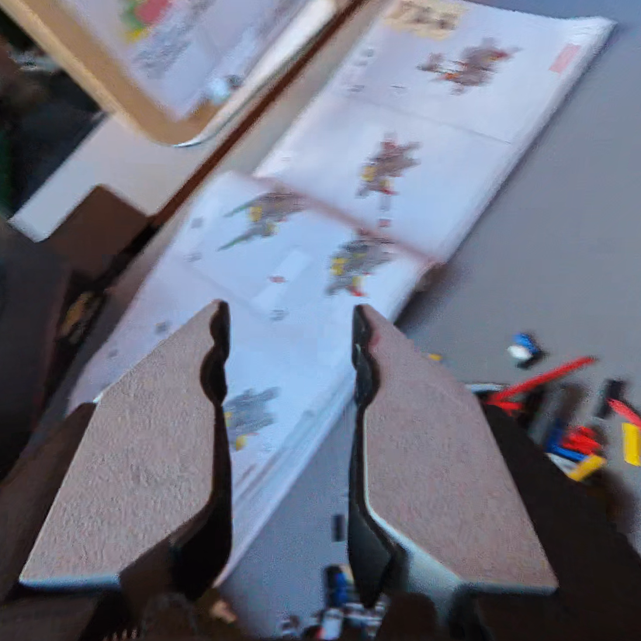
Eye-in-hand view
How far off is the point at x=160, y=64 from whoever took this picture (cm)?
36.7 centimetres
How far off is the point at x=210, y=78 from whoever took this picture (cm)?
38.7 centimetres
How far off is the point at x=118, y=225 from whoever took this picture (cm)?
45.9 centimetres
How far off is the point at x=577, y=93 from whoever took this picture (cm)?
39.8 centimetres
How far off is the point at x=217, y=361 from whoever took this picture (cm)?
10.5 centimetres
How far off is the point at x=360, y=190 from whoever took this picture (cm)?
40.1 centimetres
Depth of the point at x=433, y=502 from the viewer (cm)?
7.3 centimetres
